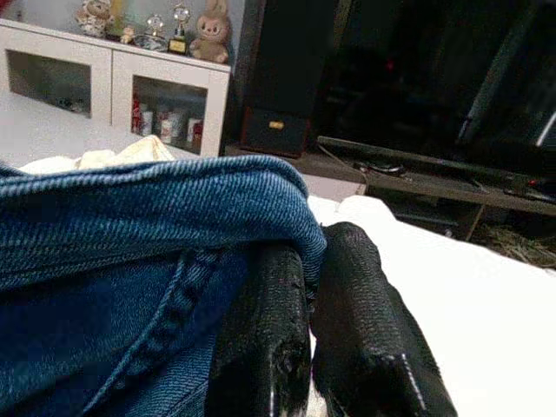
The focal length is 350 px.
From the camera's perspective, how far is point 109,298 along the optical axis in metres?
0.084

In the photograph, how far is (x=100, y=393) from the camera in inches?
3.72

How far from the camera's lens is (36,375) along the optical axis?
0.081m

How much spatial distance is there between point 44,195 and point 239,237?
0.038 meters

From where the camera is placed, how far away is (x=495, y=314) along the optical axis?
41.4 centimetres

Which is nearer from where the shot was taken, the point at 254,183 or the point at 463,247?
the point at 254,183

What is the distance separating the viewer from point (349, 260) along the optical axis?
77 millimetres

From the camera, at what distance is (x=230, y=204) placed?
0.074 m

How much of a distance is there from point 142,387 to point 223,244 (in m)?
0.051

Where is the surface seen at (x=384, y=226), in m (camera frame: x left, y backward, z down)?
(-0.184, -0.598, 0.037)

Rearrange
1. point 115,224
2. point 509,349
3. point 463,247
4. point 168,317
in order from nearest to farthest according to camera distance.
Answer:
point 115,224, point 168,317, point 509,349, point 463,247

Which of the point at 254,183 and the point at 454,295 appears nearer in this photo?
the point at 254,183

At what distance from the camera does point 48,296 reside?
3.02 inches

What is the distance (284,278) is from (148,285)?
0.126ft

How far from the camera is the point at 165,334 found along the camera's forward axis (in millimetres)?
97

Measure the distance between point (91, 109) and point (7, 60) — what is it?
10.08 inches

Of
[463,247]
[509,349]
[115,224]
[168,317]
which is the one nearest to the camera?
[115,224]

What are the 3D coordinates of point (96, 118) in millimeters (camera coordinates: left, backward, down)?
(598, -1142, -285)

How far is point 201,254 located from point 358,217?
1.741ft

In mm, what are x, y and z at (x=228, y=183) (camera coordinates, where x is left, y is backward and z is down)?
(10, -72, -4)

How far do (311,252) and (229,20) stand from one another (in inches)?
58.27

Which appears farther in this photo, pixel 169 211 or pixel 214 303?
pixel 214 303

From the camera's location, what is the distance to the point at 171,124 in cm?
125.1
